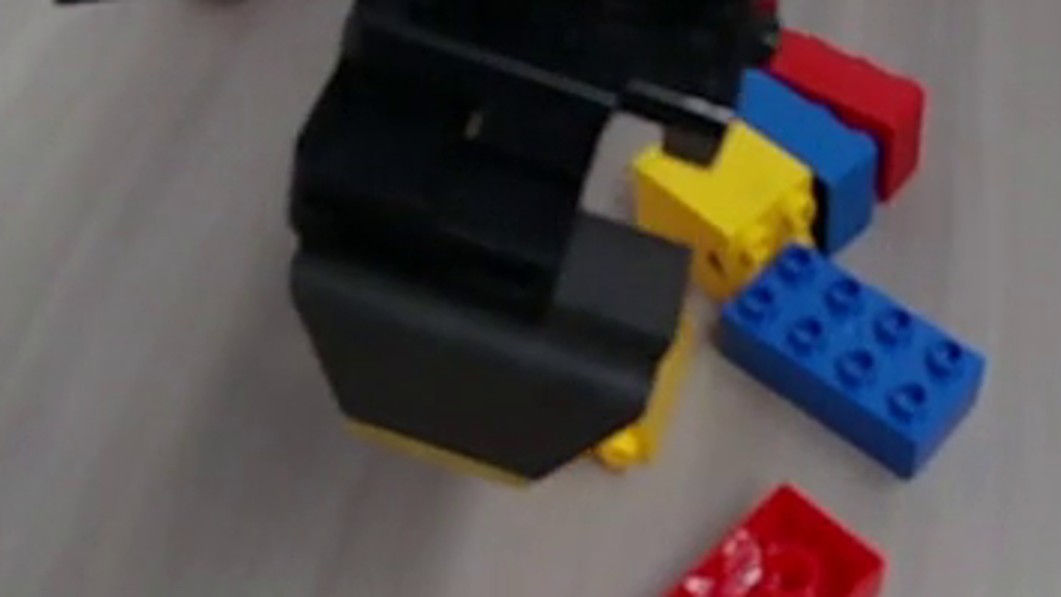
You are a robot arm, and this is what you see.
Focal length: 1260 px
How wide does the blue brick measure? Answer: 37 millimetres
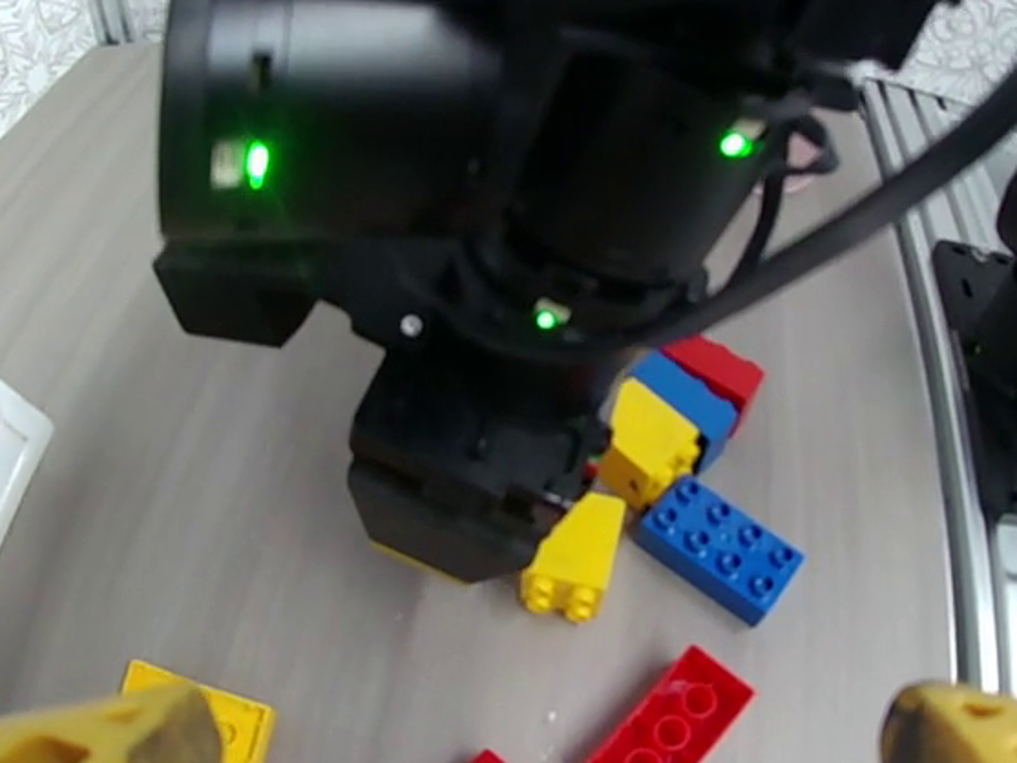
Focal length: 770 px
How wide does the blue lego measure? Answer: 35 millimetres
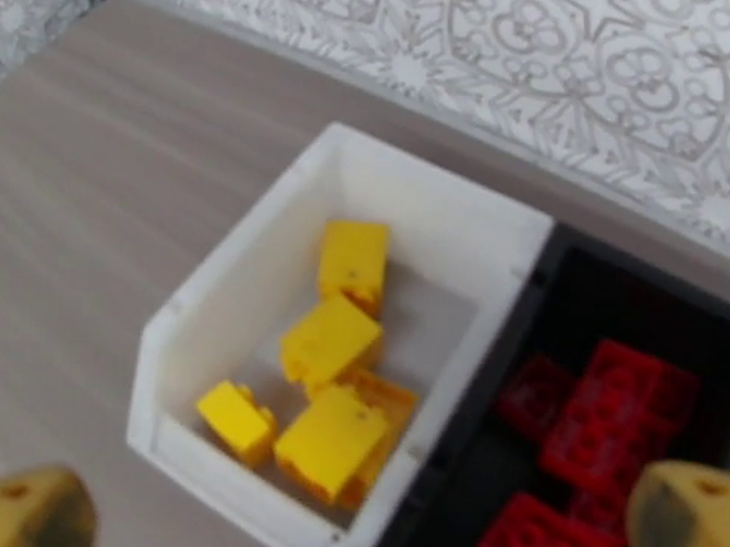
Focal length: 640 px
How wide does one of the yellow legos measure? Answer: 35 millimetres
